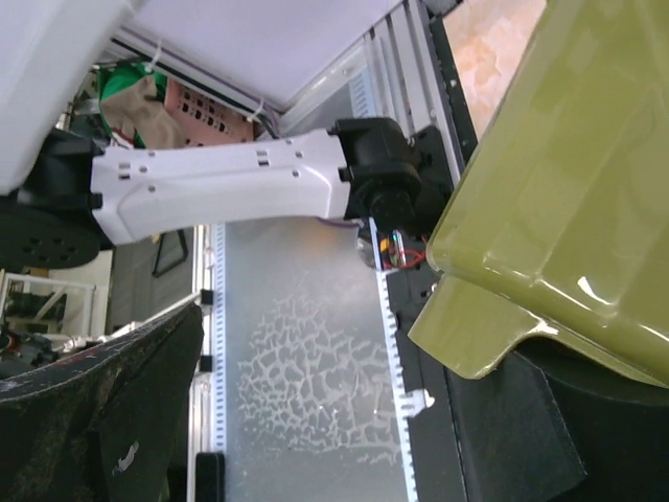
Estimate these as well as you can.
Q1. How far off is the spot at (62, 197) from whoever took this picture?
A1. 28.1 cm, roughly.

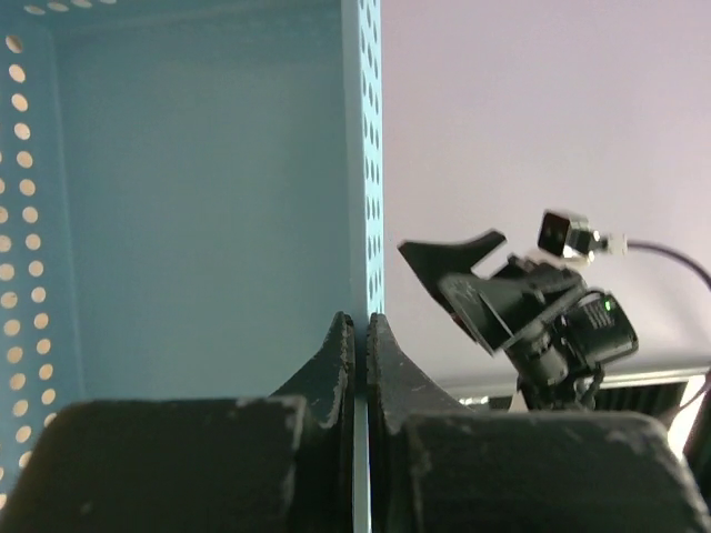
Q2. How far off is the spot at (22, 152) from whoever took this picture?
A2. 21.9 cm, roughly.

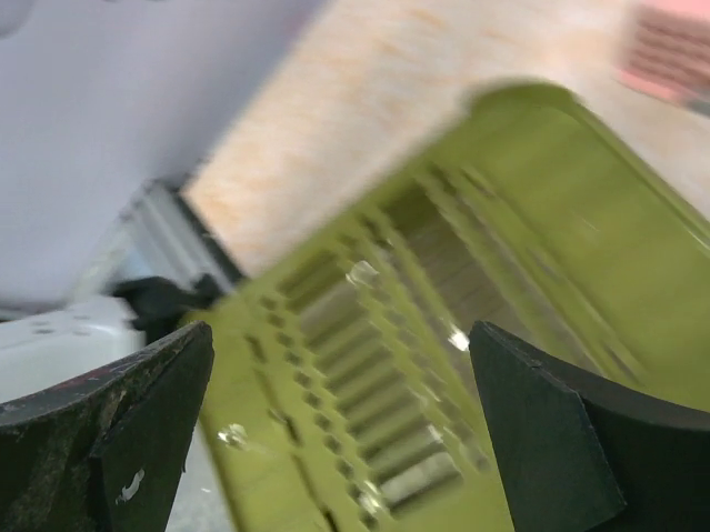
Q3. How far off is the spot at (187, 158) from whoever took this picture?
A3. 67.7 cm, roughly.

